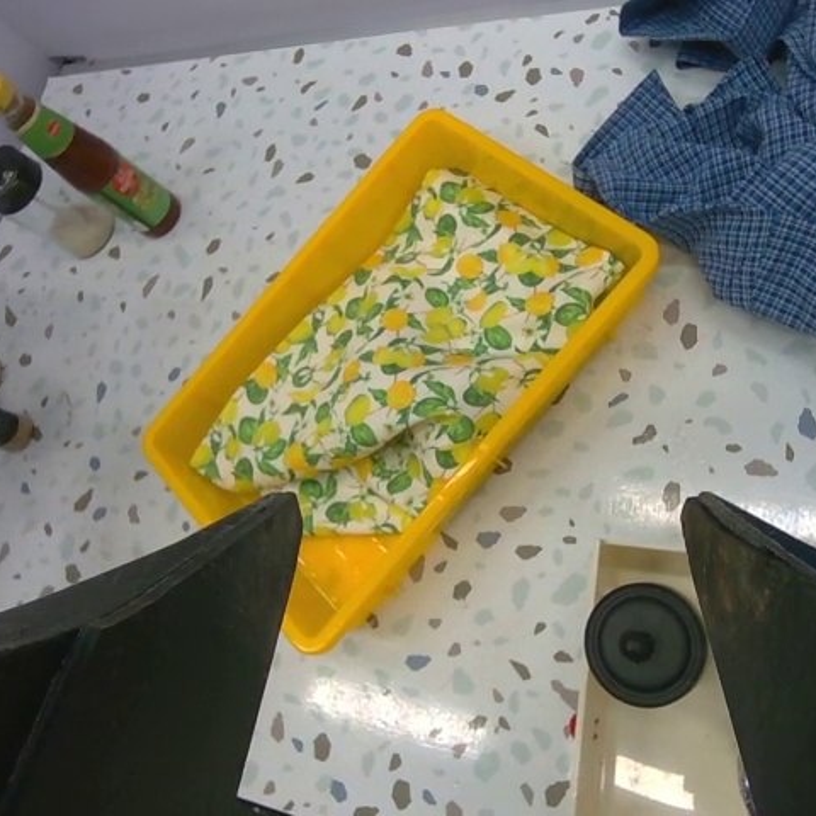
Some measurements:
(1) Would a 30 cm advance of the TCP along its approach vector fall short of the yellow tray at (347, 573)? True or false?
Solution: False.
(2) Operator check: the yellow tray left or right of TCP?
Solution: Left.
